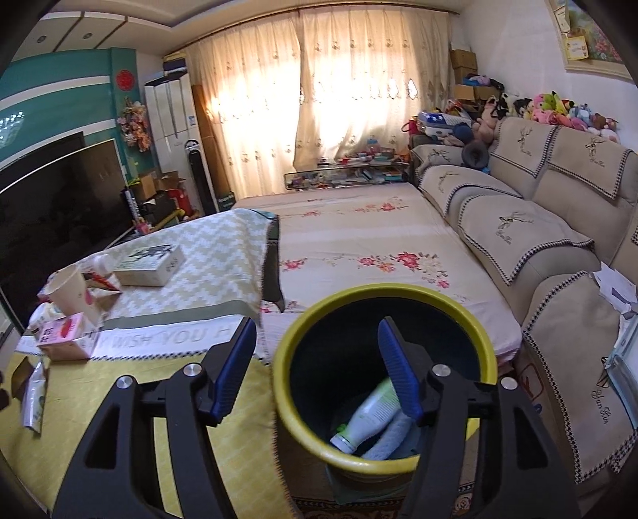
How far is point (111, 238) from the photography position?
1.453 meters

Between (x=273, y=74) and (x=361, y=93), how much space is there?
0.960m

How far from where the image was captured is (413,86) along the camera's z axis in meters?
1.979

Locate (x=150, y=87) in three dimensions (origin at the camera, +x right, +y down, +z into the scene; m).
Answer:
(-1.697, -1.769, 1.577)

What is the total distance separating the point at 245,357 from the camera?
9.1 centimetres

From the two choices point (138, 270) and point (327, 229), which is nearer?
point (138, 270)

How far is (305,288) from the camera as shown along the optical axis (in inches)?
42.54

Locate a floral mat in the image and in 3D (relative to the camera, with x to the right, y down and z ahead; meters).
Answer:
(359, 248), at (0.228, -0.072, 1.308)

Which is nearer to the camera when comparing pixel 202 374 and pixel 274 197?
pixel 202 374

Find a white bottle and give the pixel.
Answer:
[368, 415]

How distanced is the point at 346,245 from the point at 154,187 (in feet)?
5.849

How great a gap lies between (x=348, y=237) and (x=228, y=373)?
1.377 m

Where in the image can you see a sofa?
[538, 248]

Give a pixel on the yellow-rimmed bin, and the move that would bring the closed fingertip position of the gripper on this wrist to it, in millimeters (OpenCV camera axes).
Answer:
(382, 295), offset (84, 7, 177)

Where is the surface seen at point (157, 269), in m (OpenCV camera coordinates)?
(-0.220, 0.011, 0.288)

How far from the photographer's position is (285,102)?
2.231 meters

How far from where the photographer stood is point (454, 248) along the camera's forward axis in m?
1.170

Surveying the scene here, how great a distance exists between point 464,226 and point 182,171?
248.0cm

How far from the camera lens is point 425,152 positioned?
68.00 inches

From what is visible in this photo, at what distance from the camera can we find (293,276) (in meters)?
1.168

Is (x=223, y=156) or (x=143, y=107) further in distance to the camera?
(x=223, y=156)
